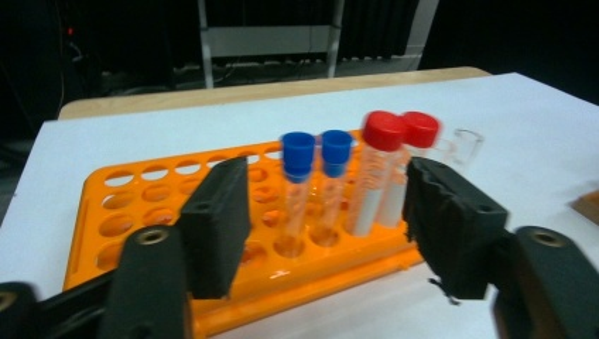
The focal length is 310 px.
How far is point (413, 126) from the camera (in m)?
0.150
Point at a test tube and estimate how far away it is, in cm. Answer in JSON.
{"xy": [298, 141], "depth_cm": 14.2}
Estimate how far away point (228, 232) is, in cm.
8.2
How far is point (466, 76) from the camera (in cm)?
64.5
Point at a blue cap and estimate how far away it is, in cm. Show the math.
Pixel: (338, 139)
Endpoints: (337, 130), (337, 177)
Span in pixels = 177 − 130 = 47 px
Actual span ≈ 2.3 cm
Depth = focal length × actual span / span in pixels = 310 × 2.3 / 47 = 15.2 cm
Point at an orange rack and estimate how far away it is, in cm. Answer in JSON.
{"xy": [136, 194], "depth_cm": 20.0}
